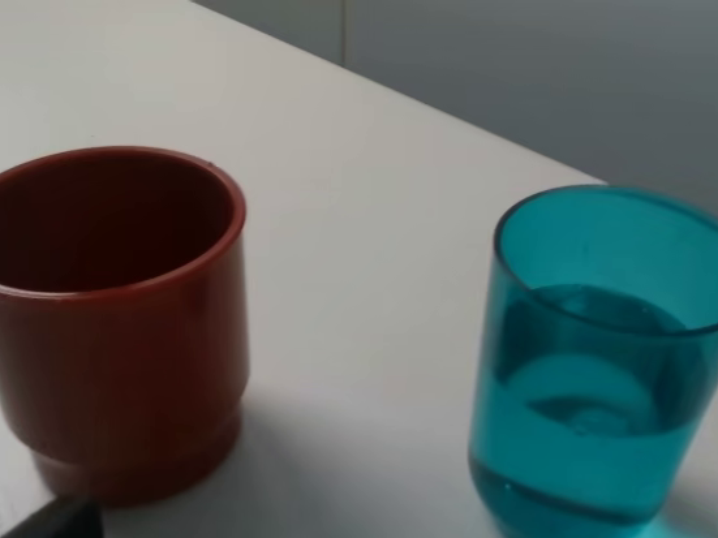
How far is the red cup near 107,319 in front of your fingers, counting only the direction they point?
Around 3.4 inches.

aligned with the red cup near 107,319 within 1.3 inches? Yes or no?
No.

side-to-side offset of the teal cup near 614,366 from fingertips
Right: 2.3 inches.

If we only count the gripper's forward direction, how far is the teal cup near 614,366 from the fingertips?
Around 3.2 inches.

